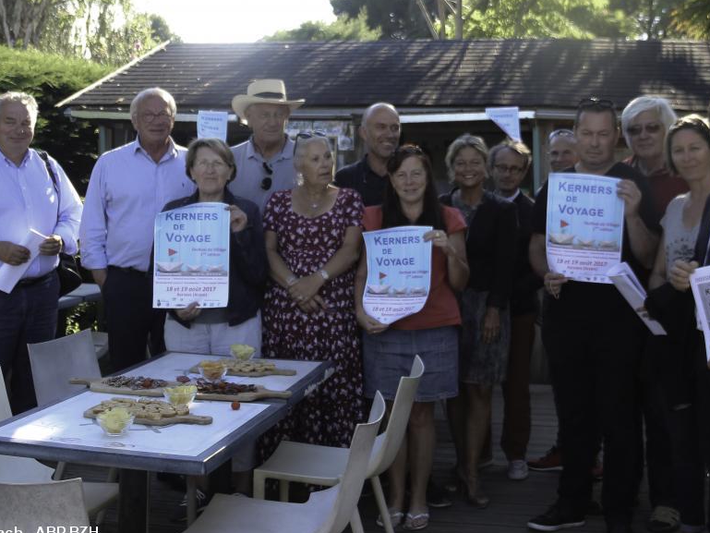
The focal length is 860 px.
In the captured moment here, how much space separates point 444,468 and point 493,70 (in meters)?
6.73

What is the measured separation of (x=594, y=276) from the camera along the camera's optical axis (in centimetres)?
372

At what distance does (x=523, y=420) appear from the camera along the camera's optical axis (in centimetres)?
507

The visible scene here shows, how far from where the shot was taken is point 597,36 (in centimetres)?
2621

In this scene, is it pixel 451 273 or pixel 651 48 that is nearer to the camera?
pixel 451 273

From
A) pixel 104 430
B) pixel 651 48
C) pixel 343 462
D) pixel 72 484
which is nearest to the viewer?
pixel 72 484

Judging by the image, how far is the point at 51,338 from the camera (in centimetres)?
483

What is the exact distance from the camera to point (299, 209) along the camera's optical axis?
4235 millimetres

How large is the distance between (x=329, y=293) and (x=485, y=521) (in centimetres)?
143

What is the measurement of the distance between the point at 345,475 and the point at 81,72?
9975mm

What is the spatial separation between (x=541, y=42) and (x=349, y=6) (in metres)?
25.8

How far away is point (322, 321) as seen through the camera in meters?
4.19

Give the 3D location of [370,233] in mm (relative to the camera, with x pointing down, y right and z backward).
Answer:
(-155, 74, -4027)

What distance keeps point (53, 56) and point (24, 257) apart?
308 inches

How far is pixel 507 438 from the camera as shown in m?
5.16

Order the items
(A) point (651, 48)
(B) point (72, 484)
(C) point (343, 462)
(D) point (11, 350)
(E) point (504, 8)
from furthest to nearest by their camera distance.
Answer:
1. (E) point (504, 8)
2. (A) point (651, 48)
3. (D) point (11, 350)
4. (C) point (343, 462)
5. (B) point (72, 484)

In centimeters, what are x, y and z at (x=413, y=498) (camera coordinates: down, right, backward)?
(116, 29, -430)

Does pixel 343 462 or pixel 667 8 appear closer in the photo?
pixel 343 462

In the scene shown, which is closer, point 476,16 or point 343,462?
point 343,462

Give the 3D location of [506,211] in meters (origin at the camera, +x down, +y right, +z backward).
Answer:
(-0.30, 0.81, -4.60)

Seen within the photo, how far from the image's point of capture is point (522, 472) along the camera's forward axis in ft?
16.6

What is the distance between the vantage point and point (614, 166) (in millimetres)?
3846

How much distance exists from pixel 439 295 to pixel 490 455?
156 centimetres
